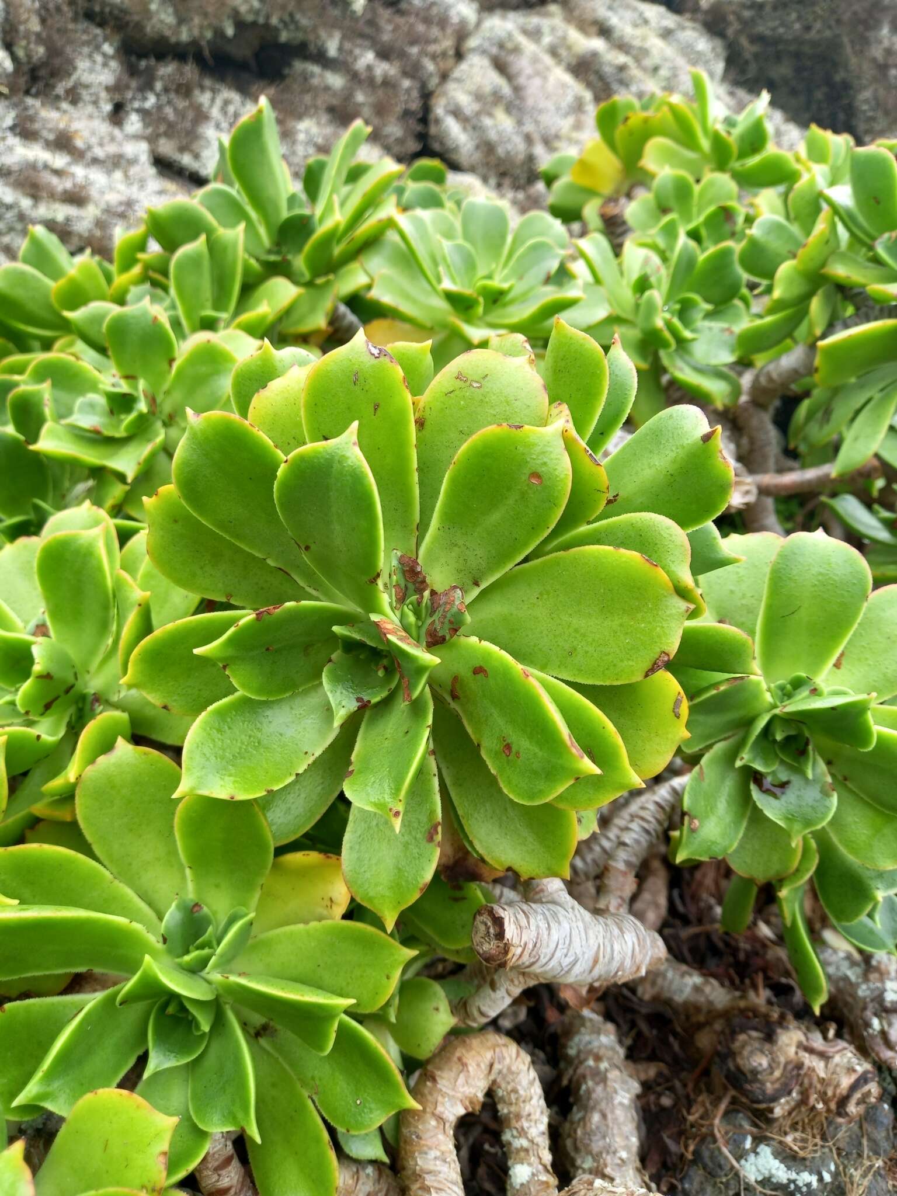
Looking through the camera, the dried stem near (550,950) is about 405 mm away.
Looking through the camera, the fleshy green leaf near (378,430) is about 376 mm away.
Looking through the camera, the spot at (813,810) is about 417 mm away.
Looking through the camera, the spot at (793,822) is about 416 mm away.
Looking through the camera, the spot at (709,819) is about 419 mm away.
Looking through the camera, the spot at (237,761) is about 368 mm away.
